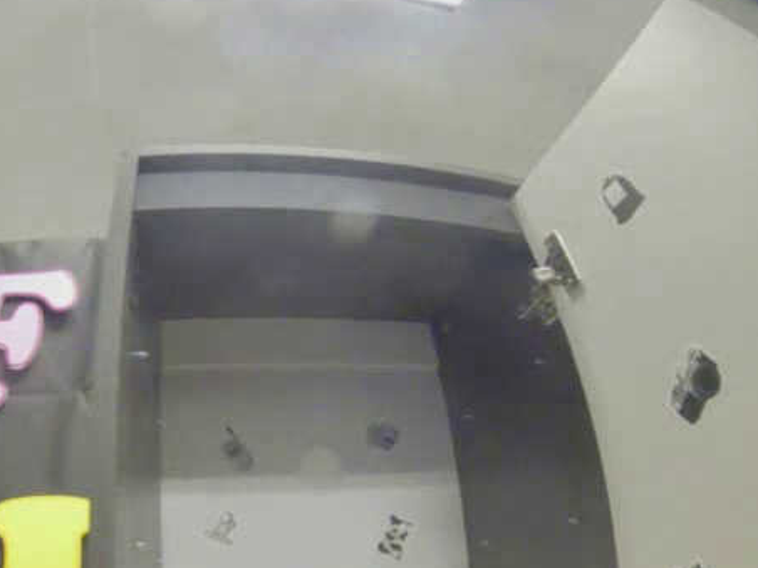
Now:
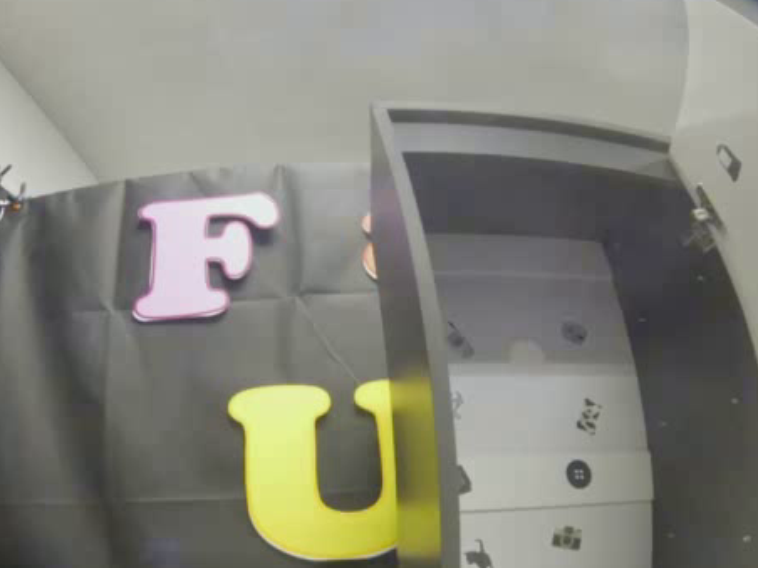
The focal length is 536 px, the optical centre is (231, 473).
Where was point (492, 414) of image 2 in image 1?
[271, 538]
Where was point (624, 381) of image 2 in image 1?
[443, 493]
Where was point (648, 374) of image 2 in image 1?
[473, 485]
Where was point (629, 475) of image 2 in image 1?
out of view
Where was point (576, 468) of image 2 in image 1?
out of view
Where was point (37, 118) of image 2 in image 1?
out of view
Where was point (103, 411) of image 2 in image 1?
out of view
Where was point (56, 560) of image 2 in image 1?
out of view
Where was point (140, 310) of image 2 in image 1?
out of view
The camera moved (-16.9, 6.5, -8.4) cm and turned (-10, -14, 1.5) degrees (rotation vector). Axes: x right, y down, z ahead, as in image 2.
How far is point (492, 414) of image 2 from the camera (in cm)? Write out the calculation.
Same point in image 1: (271, 538)
Lens distortion: too large to triangulate
Estimated depth ~ 67.6 cm
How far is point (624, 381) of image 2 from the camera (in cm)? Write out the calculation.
Same point in image 1: (443, 493)
Lens distortion: too large to triangulate
Estimated depth ~ 63.3 cm
